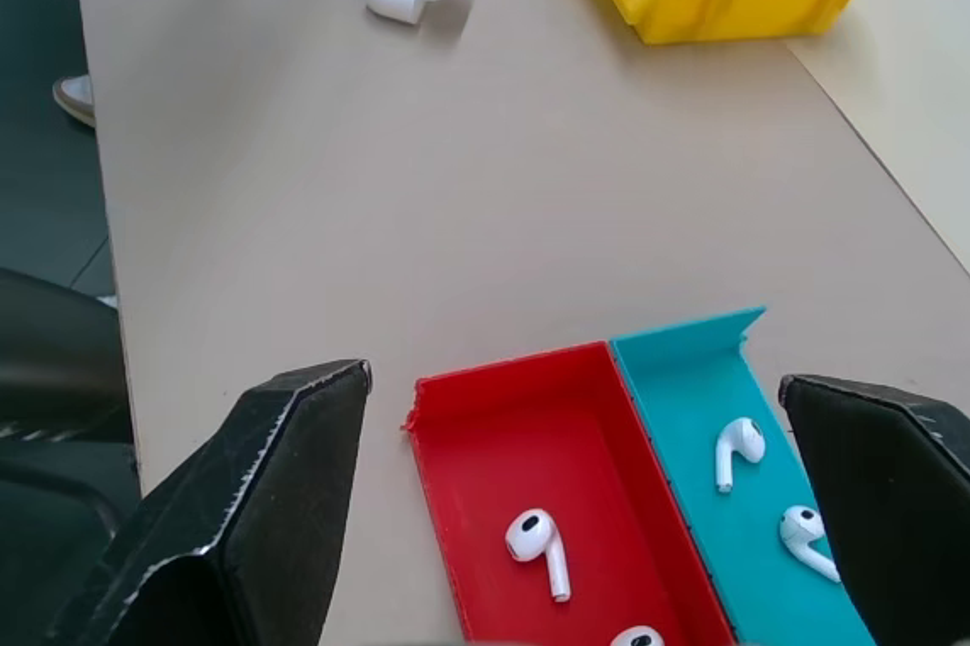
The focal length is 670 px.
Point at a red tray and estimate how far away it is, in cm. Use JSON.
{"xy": [536, 431], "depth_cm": 24.9}
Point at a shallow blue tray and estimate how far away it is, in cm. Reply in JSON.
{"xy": [691, 382], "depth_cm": 27.3}
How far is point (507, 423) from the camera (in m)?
0.25
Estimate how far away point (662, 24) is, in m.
0.37
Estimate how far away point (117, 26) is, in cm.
32.7
